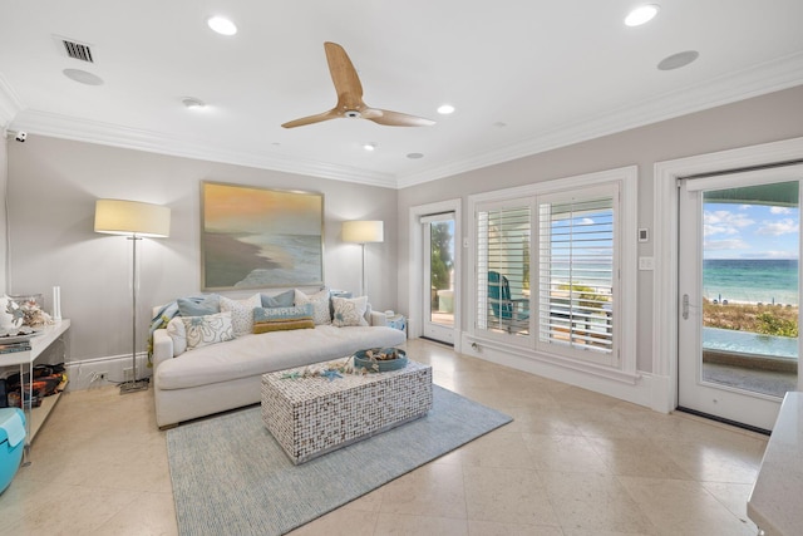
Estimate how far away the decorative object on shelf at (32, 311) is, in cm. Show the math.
Edge pixels: (7, 313), (49, 313)
Physical size: about 33.9 cm
Size in the image = 49 - 7 = 42 px
Focal length: about 360 px
Distance from the camera = focal length * physical size / size in the image = 360 * 33.9 / 42 = 290.6 cm
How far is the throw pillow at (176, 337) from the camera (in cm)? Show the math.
Edge pixels: (173, 318), (182, 353)
Physical size: about 32.7 cm
Size in the image = sqrt((182 - 173)^2 + (353 - 318)^2) = 36 px
Distance from the camera = focal length * physical size / size in the image = 360 * 32.7 / 36 = 327.0 cm
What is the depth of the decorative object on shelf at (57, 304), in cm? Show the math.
Edge pixels: (55, 285), (57, 322)
Physical size: about 34.2 cm
Size in the image = sqrt((57 - 55)^2 + (322 - 285)^2) = 37 px
Distance from the camera = focal length * physical size / size in the image = 360 * 34.2 / 37 = 332.8 cm
